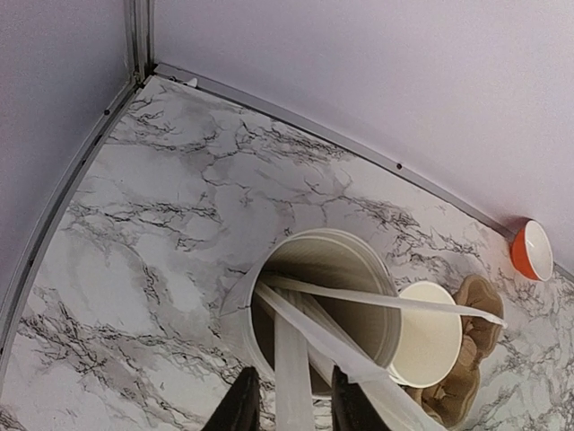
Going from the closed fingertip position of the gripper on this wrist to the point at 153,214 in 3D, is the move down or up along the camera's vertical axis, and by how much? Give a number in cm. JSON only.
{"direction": "up", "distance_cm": 6.1}

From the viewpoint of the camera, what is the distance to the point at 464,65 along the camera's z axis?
0.280 m

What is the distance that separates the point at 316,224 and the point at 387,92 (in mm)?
194

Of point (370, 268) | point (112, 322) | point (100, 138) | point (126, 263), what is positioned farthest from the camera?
point (100, 138)

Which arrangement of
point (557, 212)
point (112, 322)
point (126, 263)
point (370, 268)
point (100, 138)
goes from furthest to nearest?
point (557, 212)
point (100, 138)
point (126, 263)
point (112, 322)
point (370, 268)

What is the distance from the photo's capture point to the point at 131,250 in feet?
0.937

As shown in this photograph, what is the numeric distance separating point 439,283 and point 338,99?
296 mm

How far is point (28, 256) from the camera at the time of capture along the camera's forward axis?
0.902ft

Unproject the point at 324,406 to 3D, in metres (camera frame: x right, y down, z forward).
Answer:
(0.035, 0.204, 0.291)

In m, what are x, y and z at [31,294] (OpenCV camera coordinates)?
(-0.276, 0.077, 0.232)

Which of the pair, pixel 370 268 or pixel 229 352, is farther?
pixel 229 352

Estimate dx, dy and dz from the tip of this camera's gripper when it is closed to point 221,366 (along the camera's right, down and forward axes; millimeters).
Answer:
(-72, 93, 183)

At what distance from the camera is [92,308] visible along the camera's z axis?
0.253 m

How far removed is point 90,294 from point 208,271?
0.429ft

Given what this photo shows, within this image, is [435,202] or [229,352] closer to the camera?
[229,352]

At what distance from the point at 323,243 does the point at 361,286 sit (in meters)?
0.047

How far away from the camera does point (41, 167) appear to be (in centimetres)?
27.1

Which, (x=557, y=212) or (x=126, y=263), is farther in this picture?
(x=557, y=212)

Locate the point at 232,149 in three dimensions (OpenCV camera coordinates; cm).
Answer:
(-7.4, -8.9, 36.4)

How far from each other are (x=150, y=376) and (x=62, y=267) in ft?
0.481

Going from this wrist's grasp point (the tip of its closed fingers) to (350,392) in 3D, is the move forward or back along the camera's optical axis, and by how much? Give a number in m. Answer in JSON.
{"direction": "back", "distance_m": 0.019}

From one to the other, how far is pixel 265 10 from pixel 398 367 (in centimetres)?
38.5

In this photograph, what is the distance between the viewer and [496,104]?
0.307 m

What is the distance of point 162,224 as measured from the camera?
306 millimetres

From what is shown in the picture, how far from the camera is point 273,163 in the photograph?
37.5 centimetres

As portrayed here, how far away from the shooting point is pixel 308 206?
36.9 cm

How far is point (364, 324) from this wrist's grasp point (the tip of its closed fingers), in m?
0.135
